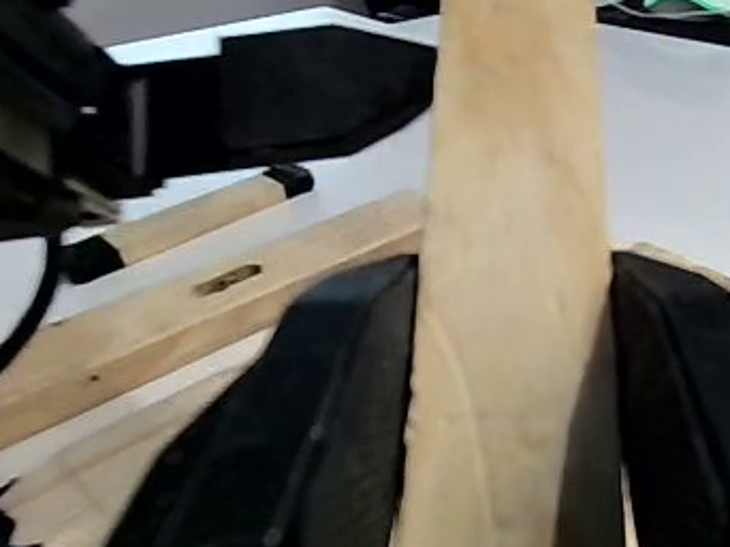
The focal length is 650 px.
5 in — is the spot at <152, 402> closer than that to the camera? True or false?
False
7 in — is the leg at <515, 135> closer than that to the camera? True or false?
True
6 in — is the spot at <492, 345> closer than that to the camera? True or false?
True
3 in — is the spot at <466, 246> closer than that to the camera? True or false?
False
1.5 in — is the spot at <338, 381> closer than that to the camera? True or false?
False
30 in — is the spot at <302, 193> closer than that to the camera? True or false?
True
